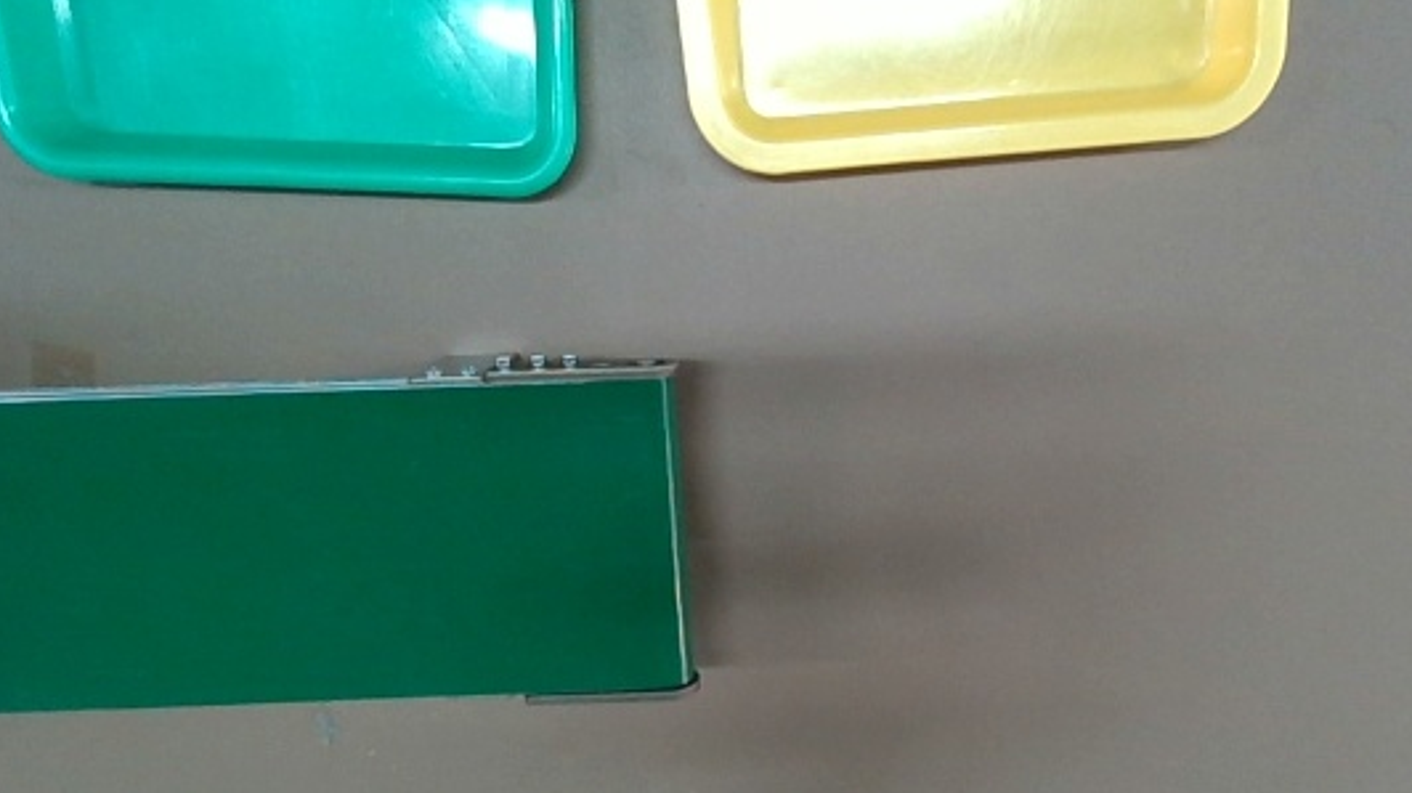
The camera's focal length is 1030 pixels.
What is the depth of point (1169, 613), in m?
0.559
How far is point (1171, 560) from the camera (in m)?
0.549
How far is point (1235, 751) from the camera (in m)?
0.587
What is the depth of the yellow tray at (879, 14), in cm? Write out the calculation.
Actual span ≈ 26.5 cm
Edges: (680, 21), (1285, 21)
Span in the image = 1285 - 680 = 605 px
Depth = focal length * actual span / span in the image = 1030 * 26.5 / 605 = 45.1 cm
